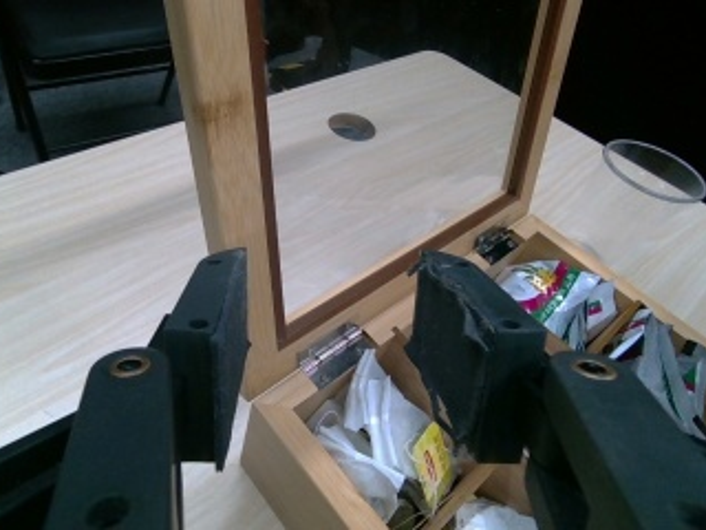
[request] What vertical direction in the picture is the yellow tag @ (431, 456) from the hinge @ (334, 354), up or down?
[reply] Down
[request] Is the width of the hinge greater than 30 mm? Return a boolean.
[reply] False
